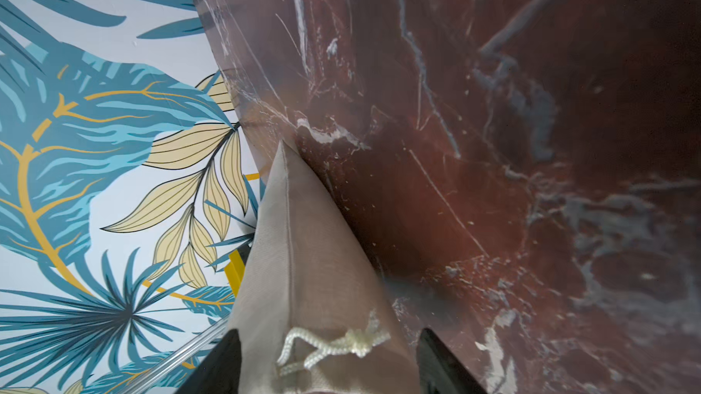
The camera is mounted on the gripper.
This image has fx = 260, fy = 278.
- The beige bag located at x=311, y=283, left of the hand or right of it?
- left
- Looking through the wrist camera, do I go up or down to face the white drawstring knot head-on?
- down
- I'd like the distance from the camera to the beige bag. I need it in cm. Say it as you would aloud.
- sixteen centimetres
